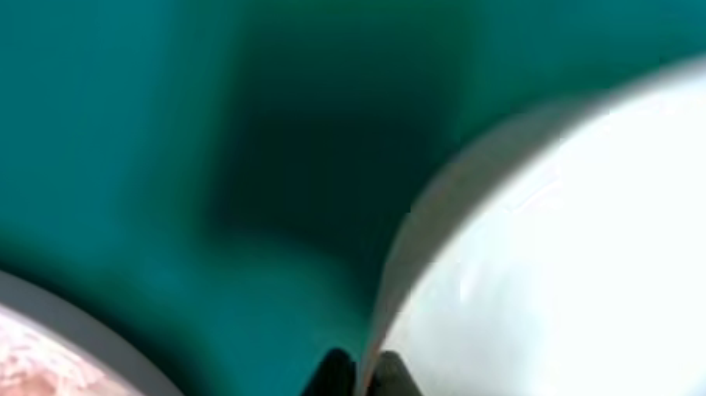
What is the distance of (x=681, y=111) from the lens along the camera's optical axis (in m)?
0.093

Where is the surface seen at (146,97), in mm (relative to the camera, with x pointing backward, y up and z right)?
(-106, 21, -43)

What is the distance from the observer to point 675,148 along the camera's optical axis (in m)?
0.097

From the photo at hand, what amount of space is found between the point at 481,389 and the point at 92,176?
0.102 metres

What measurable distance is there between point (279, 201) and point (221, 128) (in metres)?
0.020

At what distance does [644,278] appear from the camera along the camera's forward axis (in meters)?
0.111

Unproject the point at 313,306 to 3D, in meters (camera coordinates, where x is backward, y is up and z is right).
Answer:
(-0.124, -0.027, -0.010)

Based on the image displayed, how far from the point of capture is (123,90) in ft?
0.346

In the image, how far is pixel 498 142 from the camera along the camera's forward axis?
0.345ft

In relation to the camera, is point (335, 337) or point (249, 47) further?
point (335, 337)

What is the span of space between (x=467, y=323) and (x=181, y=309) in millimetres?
68

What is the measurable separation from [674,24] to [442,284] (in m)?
0.073

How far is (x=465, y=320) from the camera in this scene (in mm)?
112

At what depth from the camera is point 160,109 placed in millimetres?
107

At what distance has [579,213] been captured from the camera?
105 mm

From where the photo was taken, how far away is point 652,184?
0.101 meters

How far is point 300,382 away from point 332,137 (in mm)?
66

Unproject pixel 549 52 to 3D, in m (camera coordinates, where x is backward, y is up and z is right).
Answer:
(-0.104, 0.031, 0.041)

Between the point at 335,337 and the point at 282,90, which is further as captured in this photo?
the point at 335,337
